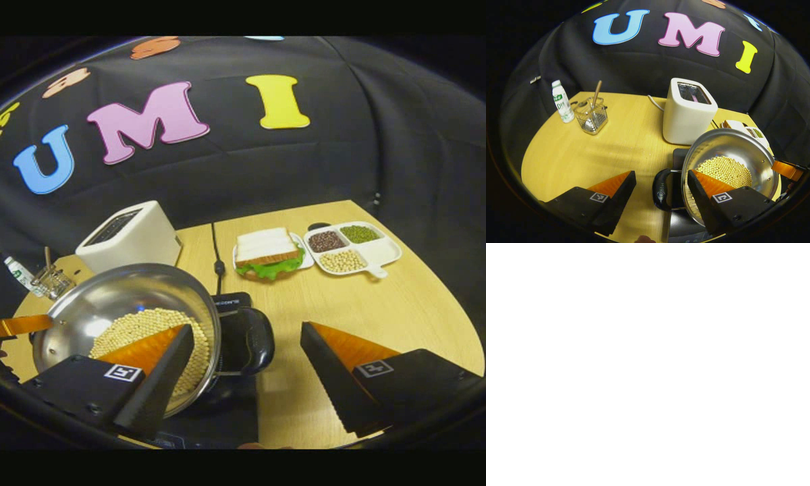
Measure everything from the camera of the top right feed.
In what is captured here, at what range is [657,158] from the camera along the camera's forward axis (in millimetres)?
298

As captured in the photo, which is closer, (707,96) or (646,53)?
(707,96)

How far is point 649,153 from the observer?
308mm

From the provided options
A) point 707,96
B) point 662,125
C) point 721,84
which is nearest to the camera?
point 707,96

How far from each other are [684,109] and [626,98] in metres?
0.389

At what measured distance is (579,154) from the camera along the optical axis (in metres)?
0.277

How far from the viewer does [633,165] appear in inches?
10.74

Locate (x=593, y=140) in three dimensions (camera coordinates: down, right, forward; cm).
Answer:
(7.0, -18.6, 32.8)

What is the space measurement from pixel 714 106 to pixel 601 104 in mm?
343

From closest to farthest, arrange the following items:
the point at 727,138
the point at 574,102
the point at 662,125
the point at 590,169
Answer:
the point at 727,138 < the point at 590,169 < the point at 662,125 < the point at 574,102

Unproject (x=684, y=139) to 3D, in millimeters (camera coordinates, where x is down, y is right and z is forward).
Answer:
(63, 107, 311)

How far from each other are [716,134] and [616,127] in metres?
0.319

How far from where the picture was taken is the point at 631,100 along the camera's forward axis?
0.536 meters

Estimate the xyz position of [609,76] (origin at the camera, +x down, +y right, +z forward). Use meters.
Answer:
(-0.319, -0.249, 0.602)

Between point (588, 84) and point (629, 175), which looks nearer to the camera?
point (629, 175)

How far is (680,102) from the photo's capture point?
0.236 metres

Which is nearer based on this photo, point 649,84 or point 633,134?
point 633,134

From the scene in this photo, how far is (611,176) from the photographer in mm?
240

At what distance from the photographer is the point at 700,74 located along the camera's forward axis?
1.783ft

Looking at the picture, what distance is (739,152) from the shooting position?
213 millimetres

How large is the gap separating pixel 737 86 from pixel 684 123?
663 millimetres

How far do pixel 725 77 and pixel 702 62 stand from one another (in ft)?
0.661

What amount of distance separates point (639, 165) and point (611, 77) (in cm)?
59.4
